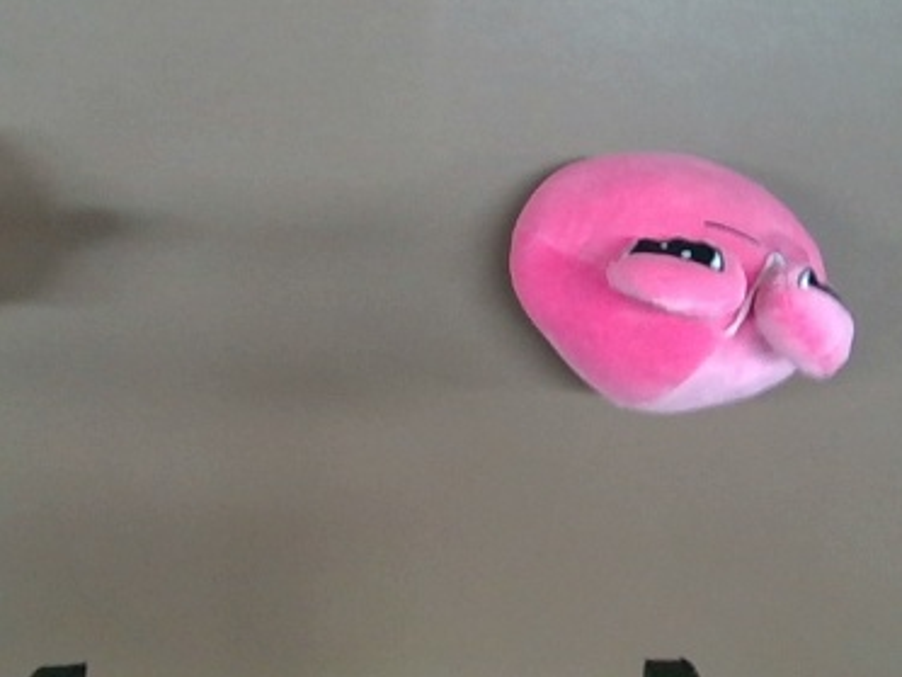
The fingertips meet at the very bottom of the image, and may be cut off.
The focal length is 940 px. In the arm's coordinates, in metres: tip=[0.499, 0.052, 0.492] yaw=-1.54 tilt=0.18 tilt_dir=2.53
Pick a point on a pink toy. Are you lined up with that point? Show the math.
Pink toy: at (670, 280)
Spot straight below the gripper: (487, 233)
Gap right in the picture ~ 0.093 m
Gap up in the picture ~ 0.010 m, ignoring height (the point only appears below the landing spot because of the viewpoint)
Picture right, in the arm's axes = (cos(yaw), sin(yaw)) = (cos(-1.54), sin(-1.54)) = (0.031, -1.000)
Picture up, in the arm's axes = (-sin(yaw), cos(yaw)) = (1.000, 0.031)
Move = gap right * picture right + gap up * picture up = 0.093 * (0.031, -1.000) + 0.010 * (1.000, 0.031) = (0.013, -0.093) m
Goal = tip + move = (0.499, 0.052) + (0.013, -0.093) = (0.512, -0.041) m
Distance to move = sqrt(0.013**2 + (-0.093)**2) = 0.094 m
Lined up (within 0.02 m)? 0.094 >= 0.02, so no
